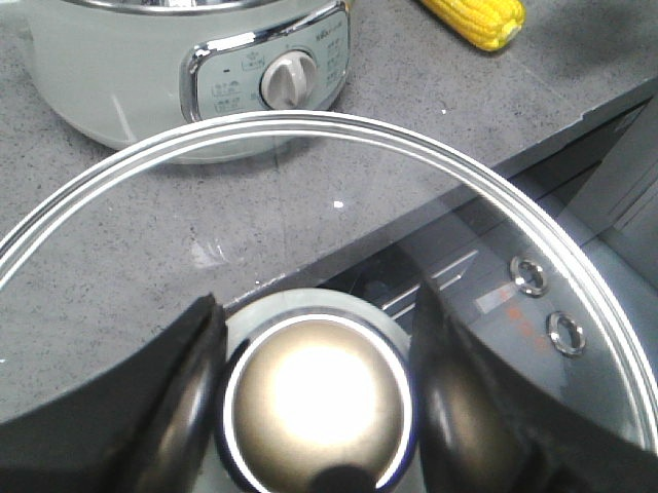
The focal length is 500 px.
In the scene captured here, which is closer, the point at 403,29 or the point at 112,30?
the point at 112,30

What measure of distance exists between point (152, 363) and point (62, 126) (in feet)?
1.207

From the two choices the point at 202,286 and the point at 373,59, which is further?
the point at 373,59

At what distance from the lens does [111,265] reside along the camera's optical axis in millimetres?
341

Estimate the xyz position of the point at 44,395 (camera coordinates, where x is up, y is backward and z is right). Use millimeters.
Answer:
(-99, -293, -165)

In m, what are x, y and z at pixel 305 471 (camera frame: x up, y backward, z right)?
(-0.046, -0.093, -0.004)

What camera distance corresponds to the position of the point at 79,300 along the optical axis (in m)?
0.329

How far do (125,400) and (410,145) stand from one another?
0.140 metres

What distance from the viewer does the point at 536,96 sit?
0.458 m

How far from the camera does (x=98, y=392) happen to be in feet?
0.250

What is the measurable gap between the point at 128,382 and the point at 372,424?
0.047m

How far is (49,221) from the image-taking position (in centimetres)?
15.4

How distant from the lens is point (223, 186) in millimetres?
383

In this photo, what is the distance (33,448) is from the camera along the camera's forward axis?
6.2 cm

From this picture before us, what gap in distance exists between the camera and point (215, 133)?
178 millimetres

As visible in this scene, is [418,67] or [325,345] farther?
[418,67]

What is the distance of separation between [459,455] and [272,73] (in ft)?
0.853
